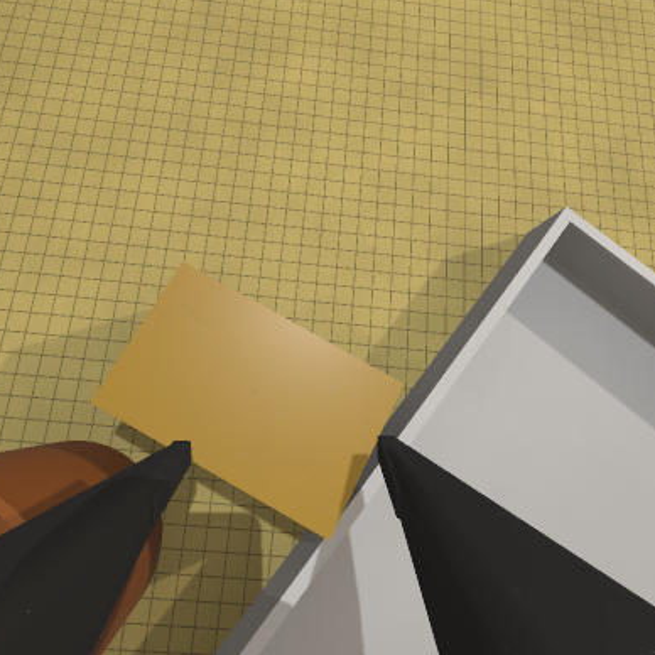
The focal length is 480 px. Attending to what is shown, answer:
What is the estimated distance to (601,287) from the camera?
0.826ft

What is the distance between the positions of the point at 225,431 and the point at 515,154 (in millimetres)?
219

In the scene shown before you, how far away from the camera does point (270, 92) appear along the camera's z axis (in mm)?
259

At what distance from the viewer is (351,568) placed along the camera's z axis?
0.738 feet

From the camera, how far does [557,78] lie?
0.922ft

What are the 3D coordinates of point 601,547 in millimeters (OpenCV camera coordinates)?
(126, 100, 238)

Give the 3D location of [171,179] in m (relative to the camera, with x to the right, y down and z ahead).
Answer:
(-0.082, -0.078, 0.245)

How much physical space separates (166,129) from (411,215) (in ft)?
0.46

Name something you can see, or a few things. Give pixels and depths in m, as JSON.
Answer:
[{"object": "tray", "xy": [569, 451], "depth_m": 0.244}, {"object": "block", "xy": [252, 397], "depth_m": 0.179}]

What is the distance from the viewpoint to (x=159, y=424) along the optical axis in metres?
0.17

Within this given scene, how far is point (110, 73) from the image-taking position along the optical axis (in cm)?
25.1

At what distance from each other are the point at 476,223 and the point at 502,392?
9.0 cm

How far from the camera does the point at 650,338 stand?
0.26m

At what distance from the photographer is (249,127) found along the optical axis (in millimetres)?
255
